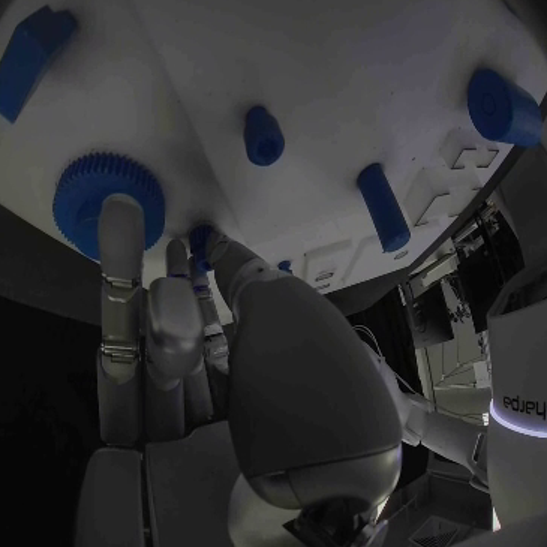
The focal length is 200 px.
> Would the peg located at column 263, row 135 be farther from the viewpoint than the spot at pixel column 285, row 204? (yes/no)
no
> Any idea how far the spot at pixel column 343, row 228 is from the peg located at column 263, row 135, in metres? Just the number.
0.137
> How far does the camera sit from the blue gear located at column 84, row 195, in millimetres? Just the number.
62
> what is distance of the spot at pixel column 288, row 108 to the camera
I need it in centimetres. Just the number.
6.8
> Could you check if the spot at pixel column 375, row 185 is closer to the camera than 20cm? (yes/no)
yes
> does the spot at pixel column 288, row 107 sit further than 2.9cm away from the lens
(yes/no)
yes
